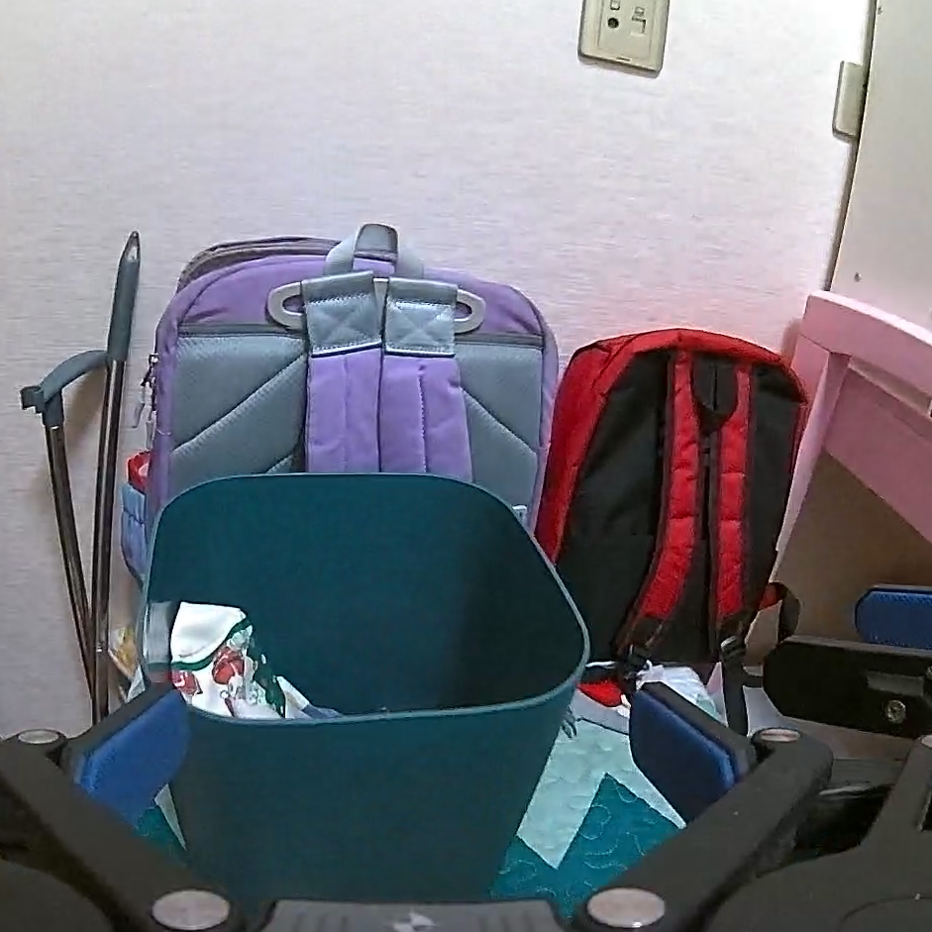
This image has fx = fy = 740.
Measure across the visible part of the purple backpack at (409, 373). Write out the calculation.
Actual size: about 30.9 cm
Endpoints: (150, 367), (556, 377)
Size in pixels = sqrt((556 - 150)^2 + (377 - 367)^2) = 406 px
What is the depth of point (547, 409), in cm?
57.8
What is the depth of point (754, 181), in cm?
65.0
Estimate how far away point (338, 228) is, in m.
0.642
